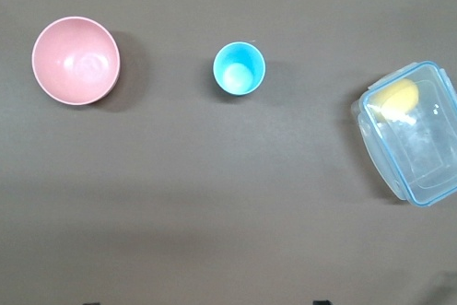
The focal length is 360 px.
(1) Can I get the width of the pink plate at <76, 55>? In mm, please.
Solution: About 134 mm
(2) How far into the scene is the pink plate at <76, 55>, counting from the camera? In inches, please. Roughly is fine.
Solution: About 23 in
